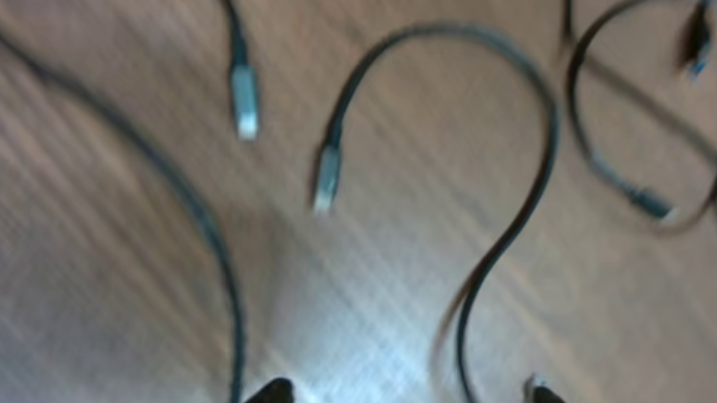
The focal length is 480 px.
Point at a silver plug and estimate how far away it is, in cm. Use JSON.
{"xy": [242, 73], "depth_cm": 21.4}
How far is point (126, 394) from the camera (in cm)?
19.4
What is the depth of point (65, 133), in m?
0.19
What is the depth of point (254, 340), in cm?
21.3
